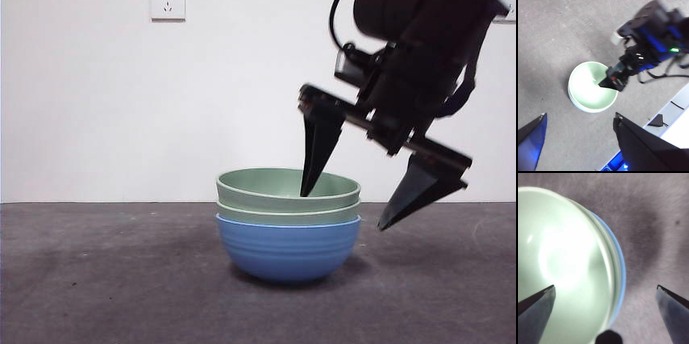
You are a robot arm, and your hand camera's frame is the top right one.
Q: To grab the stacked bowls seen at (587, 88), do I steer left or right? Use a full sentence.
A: Relative to my fingers, the stacked bowls seen at (587, 88) is on my right.
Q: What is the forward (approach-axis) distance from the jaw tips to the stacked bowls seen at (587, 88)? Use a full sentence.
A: For the fingertips to be even with the stacked bowls seen at (587, 88), the arm must advance 14.0 inches.
